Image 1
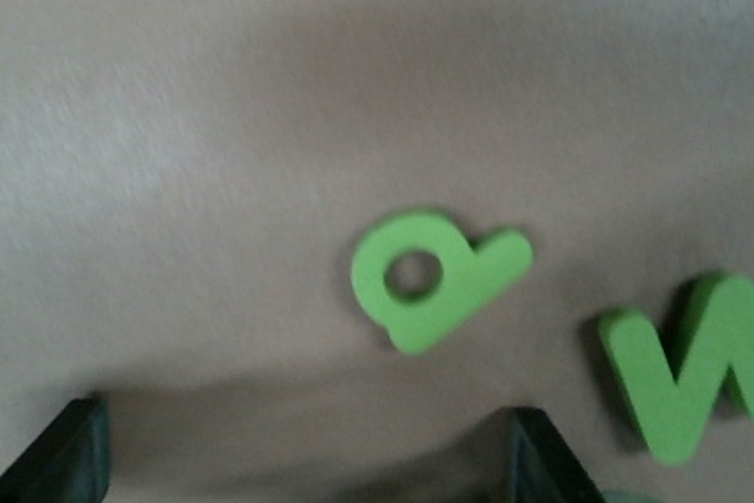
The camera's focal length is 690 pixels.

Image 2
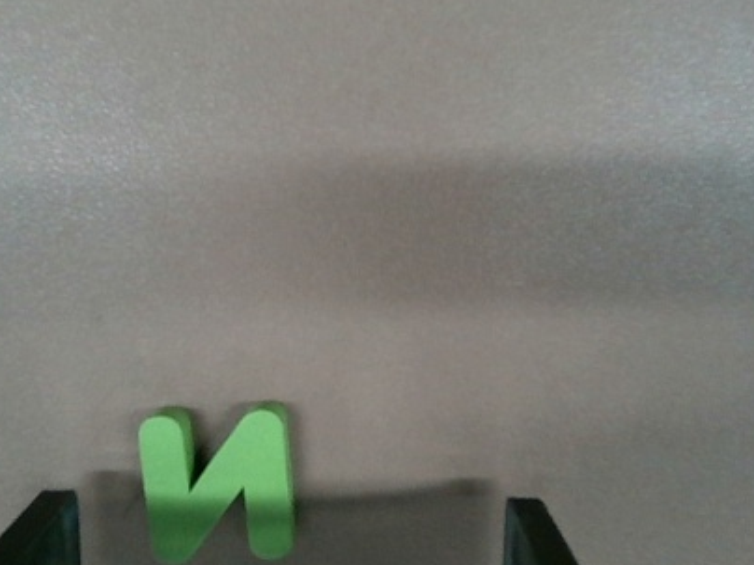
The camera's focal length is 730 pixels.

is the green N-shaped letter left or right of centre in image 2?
Left

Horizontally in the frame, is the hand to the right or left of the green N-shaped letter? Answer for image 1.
Left

